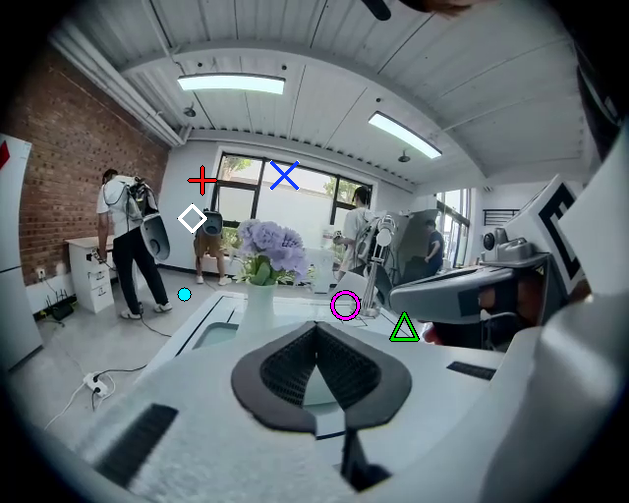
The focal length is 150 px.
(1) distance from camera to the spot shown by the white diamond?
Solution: 7.5 ft.
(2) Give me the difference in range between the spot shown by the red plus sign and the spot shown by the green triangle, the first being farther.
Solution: 5.7 ft.
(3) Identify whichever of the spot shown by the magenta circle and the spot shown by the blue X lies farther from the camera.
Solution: The spot shown by the blue X.
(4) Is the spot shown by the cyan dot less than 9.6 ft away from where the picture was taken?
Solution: Yes.
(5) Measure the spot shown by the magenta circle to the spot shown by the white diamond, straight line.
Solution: 10.0 ft.
